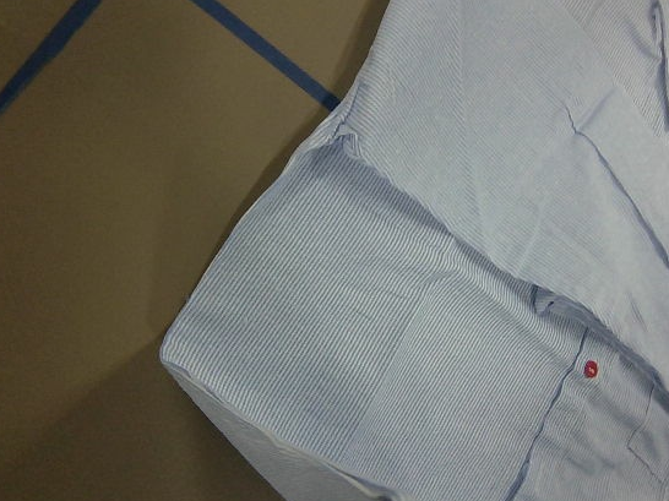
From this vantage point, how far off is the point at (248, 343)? roughly 13.3 in
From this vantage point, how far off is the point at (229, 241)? roughly 13.5 in
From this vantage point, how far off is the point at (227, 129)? roughly 13.7 in
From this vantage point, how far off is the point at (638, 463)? roughly 17.6 in
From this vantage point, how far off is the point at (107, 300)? roughly 12.7 in
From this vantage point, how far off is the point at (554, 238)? roughly 16.0 in
